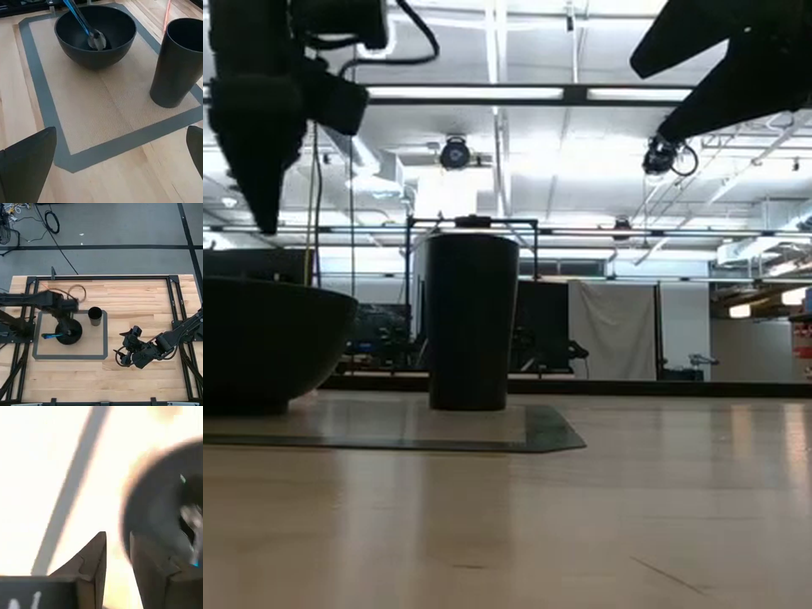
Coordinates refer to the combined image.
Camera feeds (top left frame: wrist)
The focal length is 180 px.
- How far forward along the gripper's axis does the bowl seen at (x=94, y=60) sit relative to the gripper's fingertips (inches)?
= 8.6
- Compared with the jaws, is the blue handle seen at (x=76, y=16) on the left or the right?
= left
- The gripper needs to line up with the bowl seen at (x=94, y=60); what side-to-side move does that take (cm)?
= 3.0 left
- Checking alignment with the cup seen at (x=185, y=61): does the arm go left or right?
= right
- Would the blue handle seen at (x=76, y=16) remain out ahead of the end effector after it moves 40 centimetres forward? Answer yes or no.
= No.
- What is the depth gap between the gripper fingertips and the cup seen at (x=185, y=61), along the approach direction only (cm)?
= 14.0
